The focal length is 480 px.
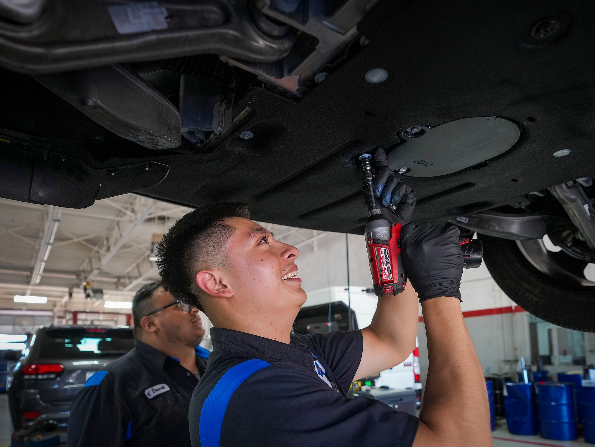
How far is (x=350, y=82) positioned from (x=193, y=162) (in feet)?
2.03

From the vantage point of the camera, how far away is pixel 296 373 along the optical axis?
43.7 inches

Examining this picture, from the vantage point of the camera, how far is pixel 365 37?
915 mm

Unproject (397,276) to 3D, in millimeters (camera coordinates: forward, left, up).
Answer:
(1316, -274, -146)

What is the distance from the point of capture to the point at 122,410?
2.00 m

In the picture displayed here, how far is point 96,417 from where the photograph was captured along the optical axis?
6.41 feet

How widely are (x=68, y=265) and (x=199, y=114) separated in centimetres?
1878

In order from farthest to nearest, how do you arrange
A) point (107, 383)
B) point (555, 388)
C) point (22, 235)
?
1. point (22, 235)
2. point (555, 388)
3. point (107, 383)

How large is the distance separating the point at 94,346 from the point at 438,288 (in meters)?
4.32

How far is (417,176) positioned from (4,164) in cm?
123

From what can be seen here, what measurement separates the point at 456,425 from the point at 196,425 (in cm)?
62

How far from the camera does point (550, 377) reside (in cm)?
774

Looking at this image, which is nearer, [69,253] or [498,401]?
[498,401]

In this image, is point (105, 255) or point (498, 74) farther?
point (105, 255)

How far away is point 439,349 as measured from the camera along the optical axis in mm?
1153

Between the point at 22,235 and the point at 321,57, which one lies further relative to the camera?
the point at 22,235

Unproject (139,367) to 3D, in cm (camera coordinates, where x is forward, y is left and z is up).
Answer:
(228, 75, -68)

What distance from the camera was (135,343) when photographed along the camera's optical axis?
2489 millimetres

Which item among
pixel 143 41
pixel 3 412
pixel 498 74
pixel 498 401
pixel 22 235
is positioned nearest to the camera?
pixel 143 41

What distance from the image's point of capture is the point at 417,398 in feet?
16.9

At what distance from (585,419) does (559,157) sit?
5780 millimetres

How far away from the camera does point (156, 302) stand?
2.57 meters

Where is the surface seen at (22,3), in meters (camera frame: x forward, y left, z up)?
(0.66, 0.37, 0.30)
